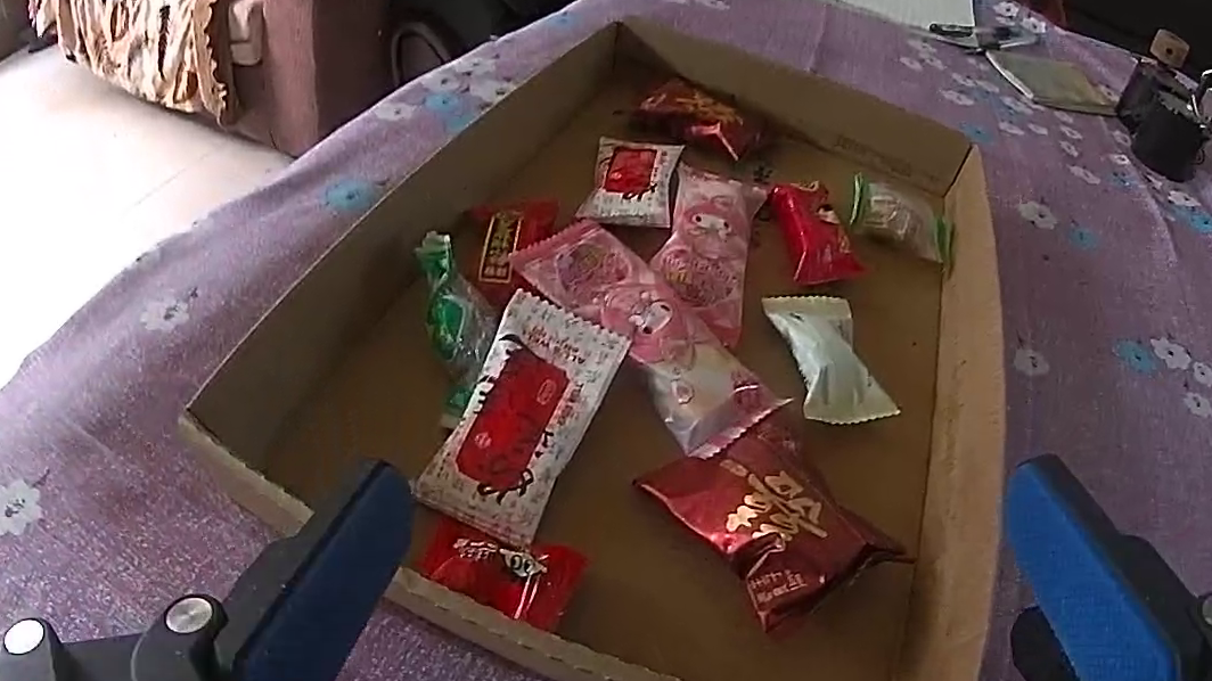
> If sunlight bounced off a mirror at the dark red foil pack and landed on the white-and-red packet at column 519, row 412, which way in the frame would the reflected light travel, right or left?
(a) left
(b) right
a
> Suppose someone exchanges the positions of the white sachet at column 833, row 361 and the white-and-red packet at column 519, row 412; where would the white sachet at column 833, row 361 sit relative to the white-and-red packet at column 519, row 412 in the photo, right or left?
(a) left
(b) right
a
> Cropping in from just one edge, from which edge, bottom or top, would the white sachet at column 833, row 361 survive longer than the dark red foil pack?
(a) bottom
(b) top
a
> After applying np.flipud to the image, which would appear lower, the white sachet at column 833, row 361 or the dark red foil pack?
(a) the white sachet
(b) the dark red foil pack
a
